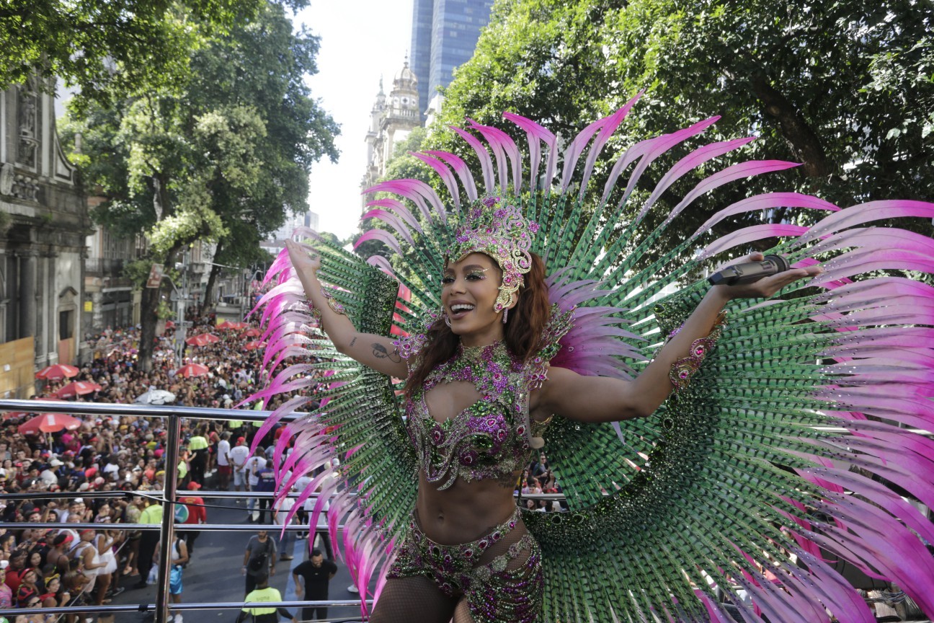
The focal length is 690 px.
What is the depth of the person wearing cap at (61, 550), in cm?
614.1
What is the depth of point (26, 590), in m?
5.488
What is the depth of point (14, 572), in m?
5.609
